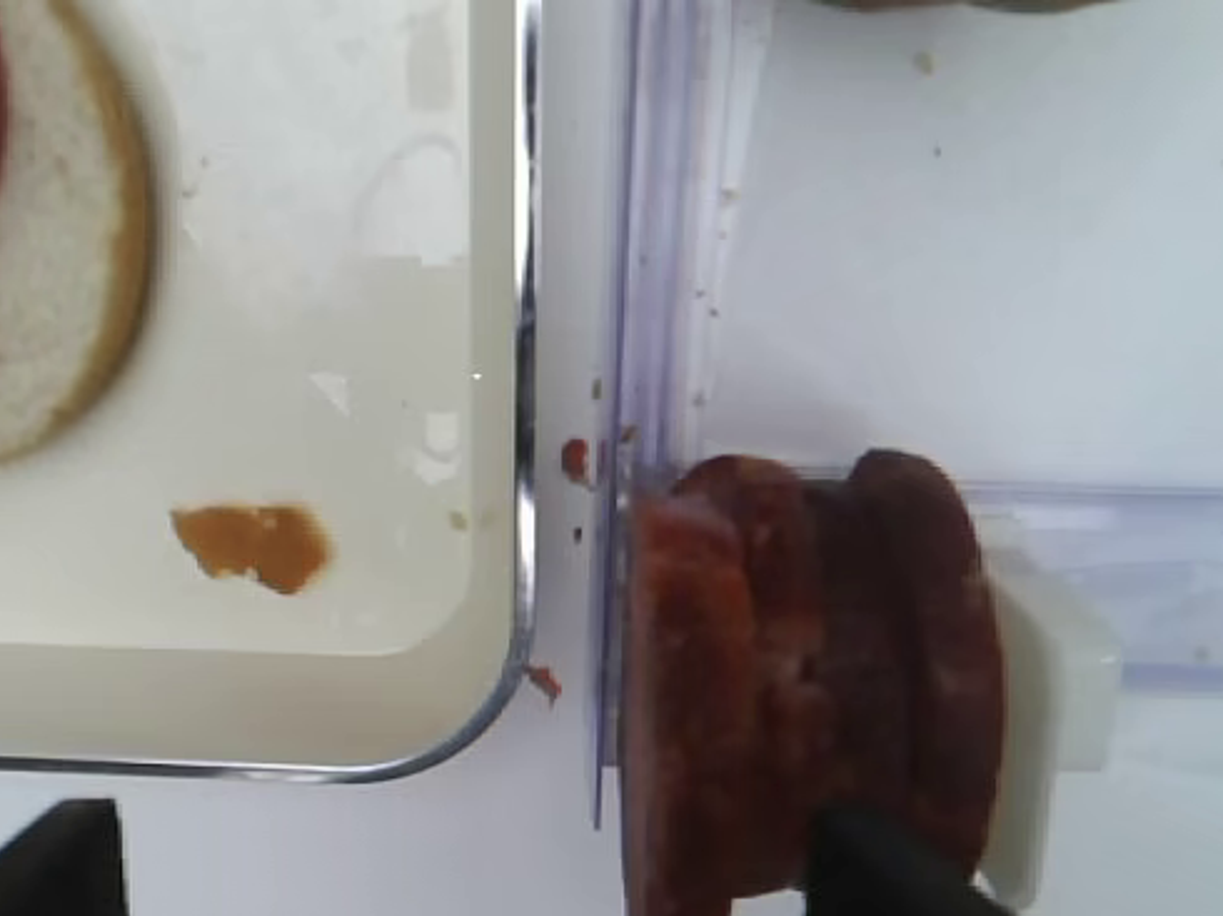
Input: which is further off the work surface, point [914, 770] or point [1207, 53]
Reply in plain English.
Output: Point [914, 770] is higher.
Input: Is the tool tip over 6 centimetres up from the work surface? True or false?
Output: true
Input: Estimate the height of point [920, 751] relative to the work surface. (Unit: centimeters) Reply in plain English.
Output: Its height is 5.8 centimetres.
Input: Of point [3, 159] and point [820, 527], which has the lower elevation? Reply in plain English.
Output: Point [3, 159] is lower.
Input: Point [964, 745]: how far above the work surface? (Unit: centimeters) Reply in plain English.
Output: It's 5.8 centimetres up.
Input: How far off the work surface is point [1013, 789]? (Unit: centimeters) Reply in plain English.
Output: Its height is 5.3 centimetres.
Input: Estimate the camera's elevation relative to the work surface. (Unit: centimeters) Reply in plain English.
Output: The camera is at 18.8 centimetres.
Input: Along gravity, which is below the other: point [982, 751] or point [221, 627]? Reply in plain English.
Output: It's point [221, 627].
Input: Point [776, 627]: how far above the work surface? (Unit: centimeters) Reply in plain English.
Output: Its height is 5.6 centimetres.
